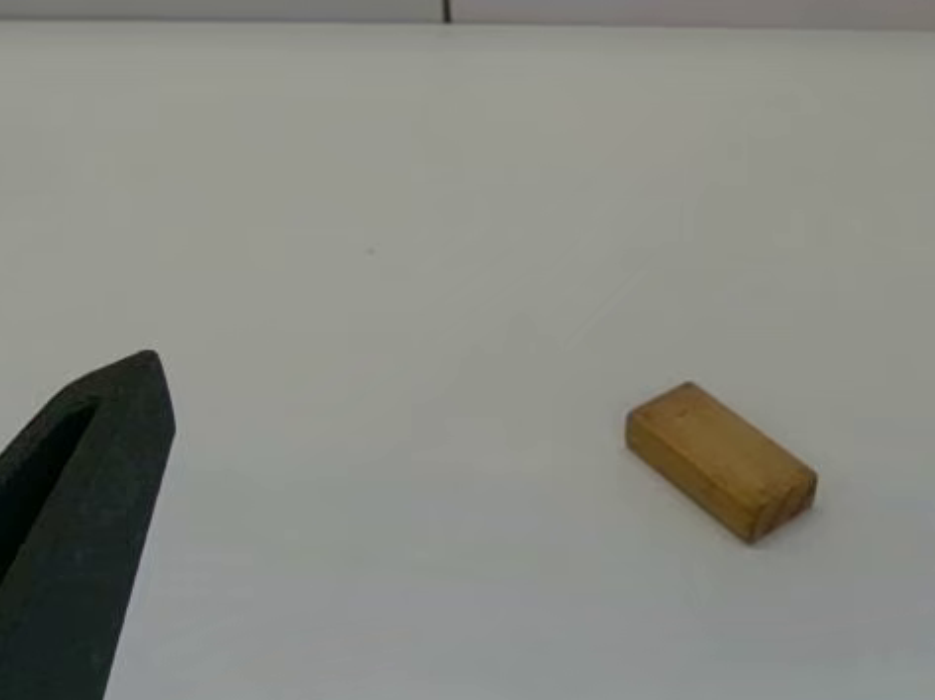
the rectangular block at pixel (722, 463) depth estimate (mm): 393
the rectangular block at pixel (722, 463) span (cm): 6.1
